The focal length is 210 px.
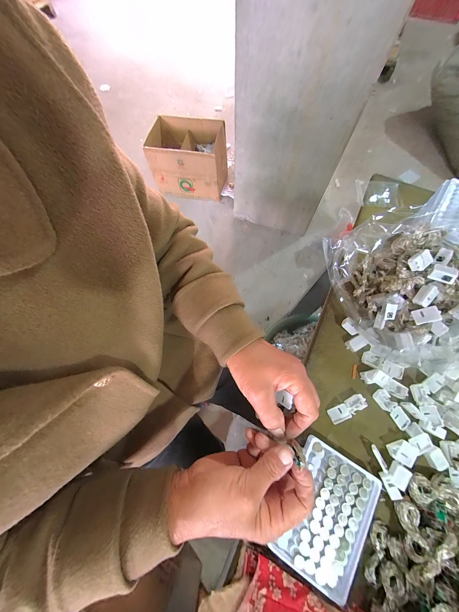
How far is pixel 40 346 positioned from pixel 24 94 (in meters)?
0.152

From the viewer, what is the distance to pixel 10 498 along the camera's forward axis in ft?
0.457

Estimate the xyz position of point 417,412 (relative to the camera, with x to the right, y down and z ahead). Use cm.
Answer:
(26.0, 14.7, 29.0)

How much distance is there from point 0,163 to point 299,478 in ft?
1.028

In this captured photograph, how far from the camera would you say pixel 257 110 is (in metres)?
0.741

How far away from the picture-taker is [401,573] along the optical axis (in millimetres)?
235

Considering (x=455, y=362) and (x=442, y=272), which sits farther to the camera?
(x=455, y=362)

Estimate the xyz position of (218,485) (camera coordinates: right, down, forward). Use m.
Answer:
(-0.010, 0.165, 0.194)

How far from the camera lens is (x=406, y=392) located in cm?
29.9

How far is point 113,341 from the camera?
0.192 m

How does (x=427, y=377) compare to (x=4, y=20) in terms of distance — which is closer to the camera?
(x=4, y=20)

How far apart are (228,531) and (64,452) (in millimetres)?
154

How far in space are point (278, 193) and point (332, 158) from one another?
0.952 ft

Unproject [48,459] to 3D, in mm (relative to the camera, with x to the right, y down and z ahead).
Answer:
(-136, 115, 158)

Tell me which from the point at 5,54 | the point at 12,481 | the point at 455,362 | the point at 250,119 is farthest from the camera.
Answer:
the point at 250,119

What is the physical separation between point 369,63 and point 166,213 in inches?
29.79

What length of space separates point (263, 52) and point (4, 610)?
1110mm

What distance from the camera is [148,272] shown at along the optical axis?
0.659ft

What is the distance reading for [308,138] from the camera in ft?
2.438

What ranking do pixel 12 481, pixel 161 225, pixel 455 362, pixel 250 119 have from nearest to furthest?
pixel 12 481, pixel 161 225, pixel 455 362, pixel 250 119

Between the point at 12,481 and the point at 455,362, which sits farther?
the point at 455,362

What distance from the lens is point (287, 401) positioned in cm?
23.1

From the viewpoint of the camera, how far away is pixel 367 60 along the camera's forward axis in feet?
1.834
